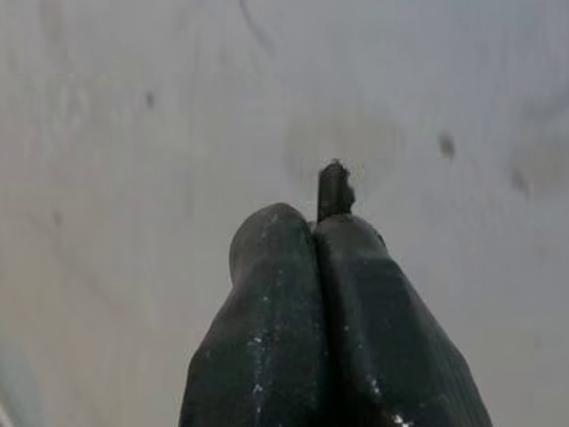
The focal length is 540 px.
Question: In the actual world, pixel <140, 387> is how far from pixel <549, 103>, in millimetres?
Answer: 461 millimetres

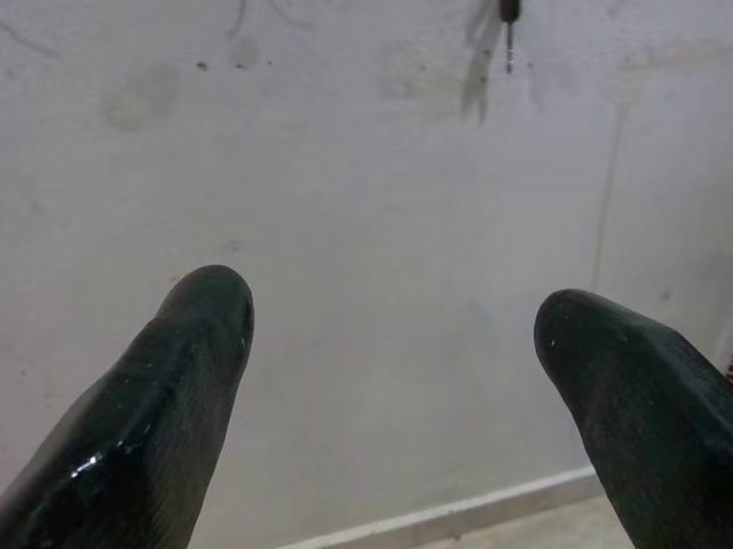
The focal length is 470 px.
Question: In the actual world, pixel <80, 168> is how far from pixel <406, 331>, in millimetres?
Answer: 409 millimetres

